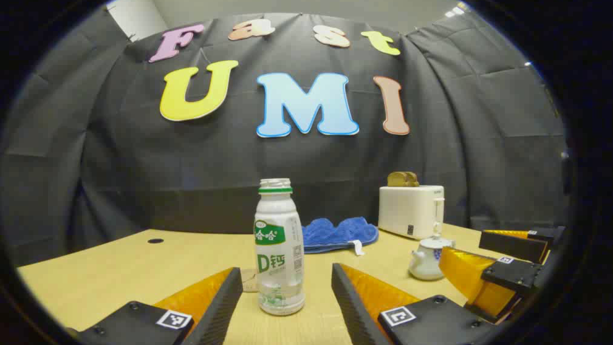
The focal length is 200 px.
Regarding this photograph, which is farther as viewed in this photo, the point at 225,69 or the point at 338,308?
the point at 225,69

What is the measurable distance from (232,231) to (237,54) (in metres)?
0.873

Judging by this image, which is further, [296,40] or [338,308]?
[296,40]

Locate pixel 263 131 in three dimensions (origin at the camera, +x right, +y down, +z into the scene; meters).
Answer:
(-0.149, -0.169, 0.672)

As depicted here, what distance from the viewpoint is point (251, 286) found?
0.909 feet

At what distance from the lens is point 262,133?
0.671 metres

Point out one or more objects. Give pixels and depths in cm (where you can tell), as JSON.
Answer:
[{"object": "uncapped white water bottle", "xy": [280, 248]}, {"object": "wooden table", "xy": [147, 266], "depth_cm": 28.8}, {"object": "teapot", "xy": [427, 260], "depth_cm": 25.4}, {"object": "round coaster", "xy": [249, 279], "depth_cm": 30.6}]

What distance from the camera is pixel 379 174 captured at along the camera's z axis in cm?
72.5

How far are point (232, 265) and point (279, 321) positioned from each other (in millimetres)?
238

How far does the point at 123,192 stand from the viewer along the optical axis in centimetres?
55.8

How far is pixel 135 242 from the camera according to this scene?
1.400 feet

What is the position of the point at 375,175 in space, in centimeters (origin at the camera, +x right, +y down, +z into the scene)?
(27.0, 1.2, 72.2)

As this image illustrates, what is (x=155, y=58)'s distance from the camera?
63.5cm

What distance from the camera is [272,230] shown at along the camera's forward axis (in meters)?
0.198

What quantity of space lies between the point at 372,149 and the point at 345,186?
0.200 meters

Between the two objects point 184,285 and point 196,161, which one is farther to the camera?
point 196,161

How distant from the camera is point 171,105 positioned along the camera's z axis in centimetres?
62.7

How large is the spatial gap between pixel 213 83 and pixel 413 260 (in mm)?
915
